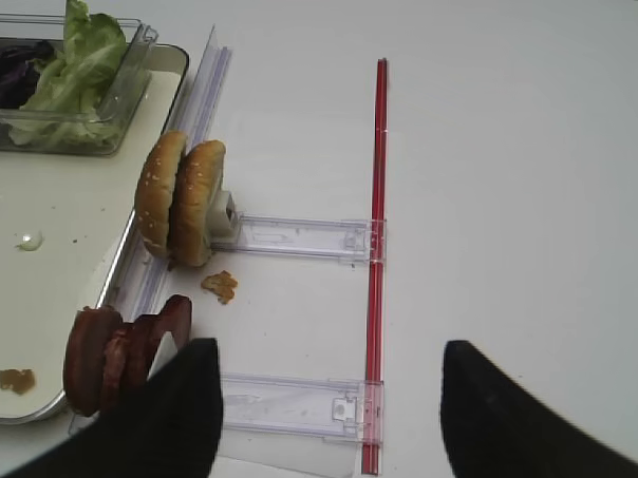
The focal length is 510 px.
- Point to any patties, then give the depth in m. Return JSON.
- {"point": [109, 354], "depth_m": 0.247}
